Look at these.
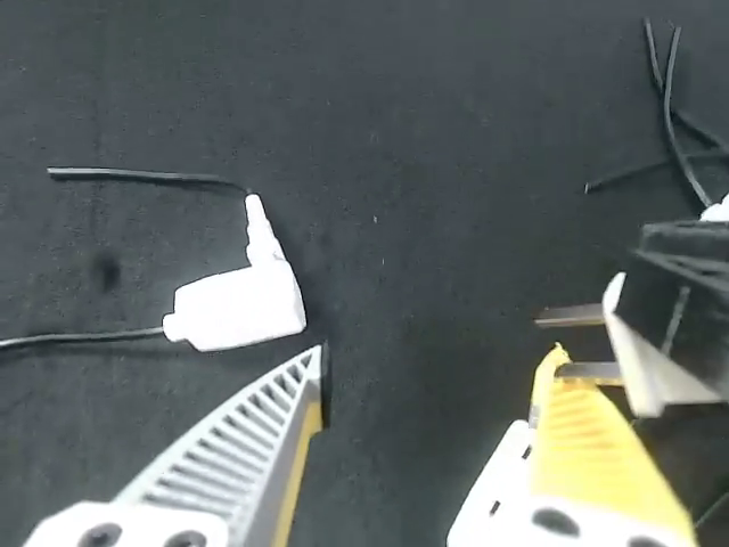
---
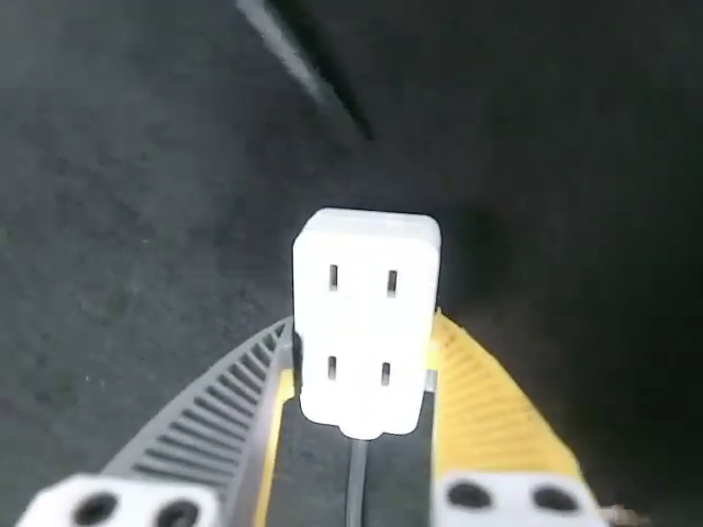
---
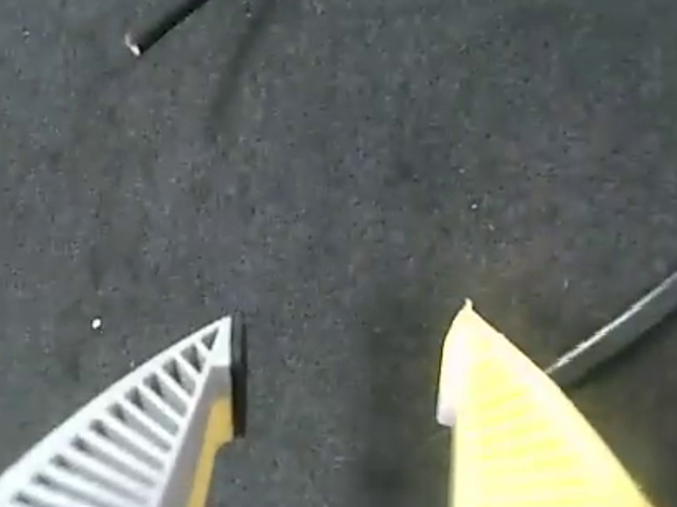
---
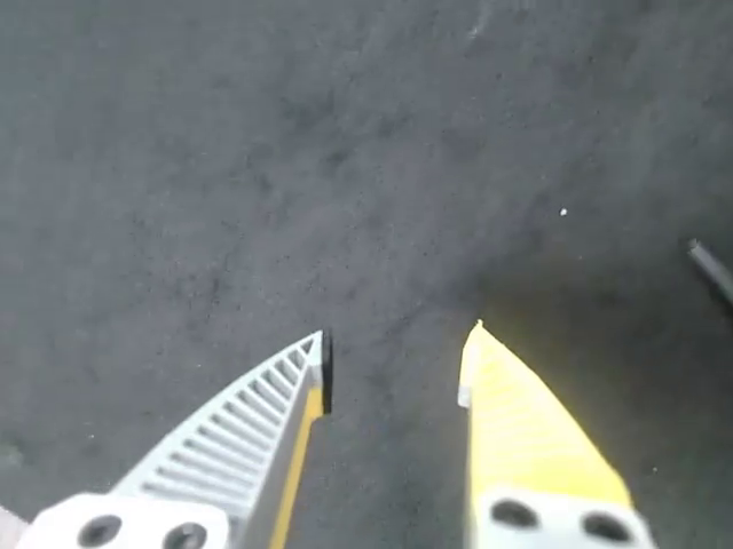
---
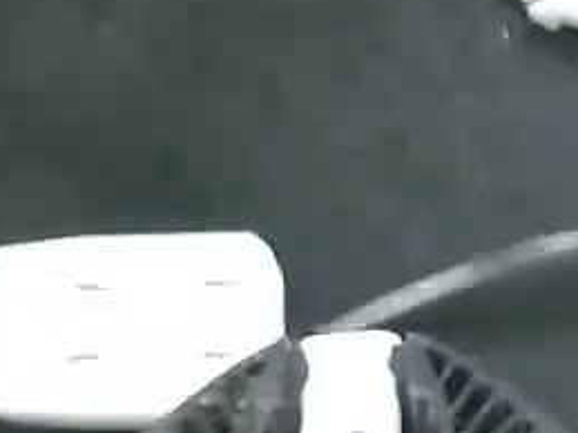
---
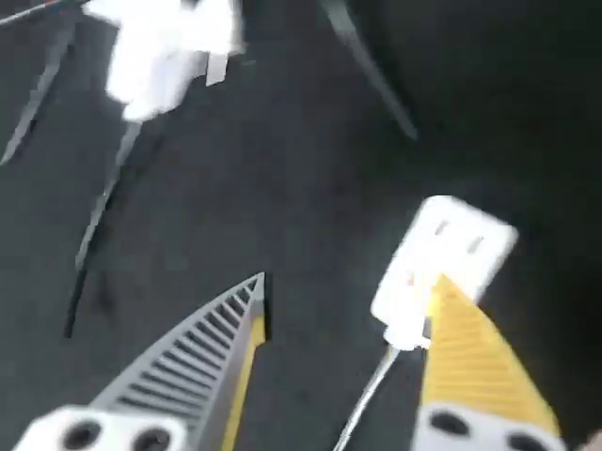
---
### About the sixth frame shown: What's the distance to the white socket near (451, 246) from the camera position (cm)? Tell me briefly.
The depth is 15.6 cm.

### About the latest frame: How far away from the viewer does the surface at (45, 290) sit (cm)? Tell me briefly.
It's about 25.3 cm away.

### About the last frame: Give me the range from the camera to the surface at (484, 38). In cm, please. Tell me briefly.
15.1 cm, roughly.

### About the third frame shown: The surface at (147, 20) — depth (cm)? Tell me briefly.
Close to 17.6 cm.

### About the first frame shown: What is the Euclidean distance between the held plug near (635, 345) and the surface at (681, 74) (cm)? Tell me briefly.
Around 26.8 cm.

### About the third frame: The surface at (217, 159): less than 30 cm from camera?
Yes

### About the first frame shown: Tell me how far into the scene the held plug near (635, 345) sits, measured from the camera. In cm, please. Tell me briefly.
Roughly 10.1 cm from the viewpoint.

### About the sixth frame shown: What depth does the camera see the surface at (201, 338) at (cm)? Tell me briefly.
9.9 cm from the camera.

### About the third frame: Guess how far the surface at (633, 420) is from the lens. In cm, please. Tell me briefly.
Depth: 13.9 cm.

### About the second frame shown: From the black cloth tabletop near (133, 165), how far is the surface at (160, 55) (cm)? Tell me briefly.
Around 2.8 cm.

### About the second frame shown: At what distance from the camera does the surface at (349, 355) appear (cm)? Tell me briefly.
About 11.4 cm.

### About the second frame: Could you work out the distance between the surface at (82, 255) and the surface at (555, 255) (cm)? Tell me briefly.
About 12.5 cm apart.

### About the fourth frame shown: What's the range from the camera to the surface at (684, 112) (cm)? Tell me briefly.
Roughly 14.8 cm from the viewpoint.

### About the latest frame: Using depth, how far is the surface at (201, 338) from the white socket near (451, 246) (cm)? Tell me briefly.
They're about 9.9 cm apart.

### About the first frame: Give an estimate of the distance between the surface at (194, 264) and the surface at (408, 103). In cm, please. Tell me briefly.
Around 15.1 cm, point to point.

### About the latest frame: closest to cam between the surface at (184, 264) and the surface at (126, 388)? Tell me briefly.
Going with the surface at (126, 388).

